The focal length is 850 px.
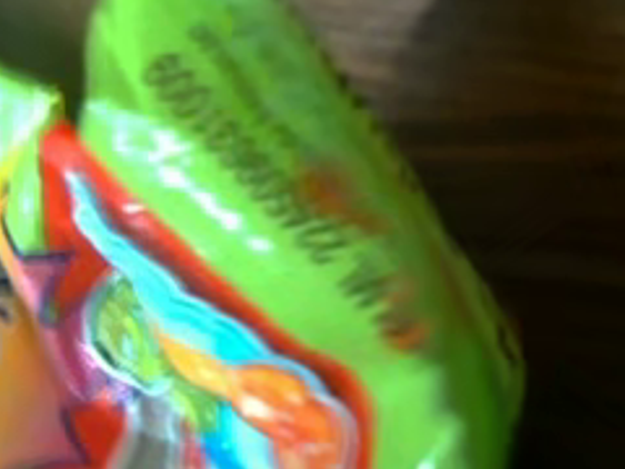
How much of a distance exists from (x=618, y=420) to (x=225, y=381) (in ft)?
0.166

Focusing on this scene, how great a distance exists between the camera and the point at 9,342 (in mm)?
116

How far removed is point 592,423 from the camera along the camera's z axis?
0.099 meters

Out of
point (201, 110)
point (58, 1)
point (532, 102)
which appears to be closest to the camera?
point (201, 110)

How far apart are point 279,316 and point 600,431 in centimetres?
5.1

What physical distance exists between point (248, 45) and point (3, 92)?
2.26 inches

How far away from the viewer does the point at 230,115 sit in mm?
64

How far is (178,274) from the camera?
69 millimetres

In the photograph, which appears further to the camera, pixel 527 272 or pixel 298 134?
pixel 527 272

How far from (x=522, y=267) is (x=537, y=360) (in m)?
0.013

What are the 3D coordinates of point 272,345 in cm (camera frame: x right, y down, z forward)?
(-0.3, 0.8, 6.7)

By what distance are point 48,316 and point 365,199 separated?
0.205 ft

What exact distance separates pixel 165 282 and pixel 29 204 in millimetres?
48

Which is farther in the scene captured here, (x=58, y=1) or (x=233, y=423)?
(x=58, y=1)

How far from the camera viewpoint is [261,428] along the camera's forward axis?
0.228ft

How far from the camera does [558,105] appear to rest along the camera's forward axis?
0.084 metres

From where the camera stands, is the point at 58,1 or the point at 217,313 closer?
the point at 217,313

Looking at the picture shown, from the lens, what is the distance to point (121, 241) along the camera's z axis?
7.3 centimetres

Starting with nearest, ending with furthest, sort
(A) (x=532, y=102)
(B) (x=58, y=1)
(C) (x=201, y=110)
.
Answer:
(C) (x=201, y=110) < (A) (x=532, y=102) < (B) (x=58, y=1)

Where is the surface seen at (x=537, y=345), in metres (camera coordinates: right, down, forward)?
(0.027, 0.013, 0.100)

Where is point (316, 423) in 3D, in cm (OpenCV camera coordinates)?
(0.1, 1.5, 6.8)

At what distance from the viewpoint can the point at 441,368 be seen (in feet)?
0.214

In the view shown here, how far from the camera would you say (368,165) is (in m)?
0.067
